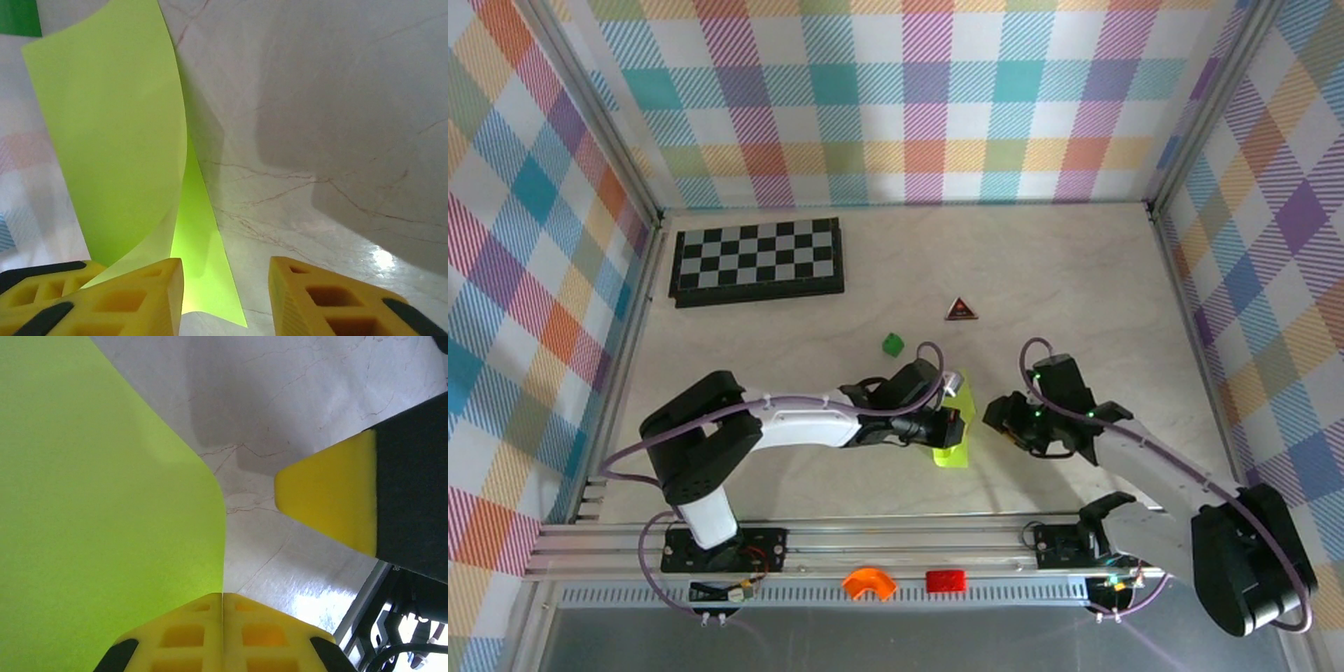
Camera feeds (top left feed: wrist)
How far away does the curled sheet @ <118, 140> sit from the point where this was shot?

170 mm

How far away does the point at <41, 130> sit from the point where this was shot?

275 mm

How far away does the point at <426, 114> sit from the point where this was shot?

76 mm

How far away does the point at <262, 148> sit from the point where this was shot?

113 mm

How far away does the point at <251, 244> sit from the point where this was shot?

134 mm

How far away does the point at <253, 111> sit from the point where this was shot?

111 mm

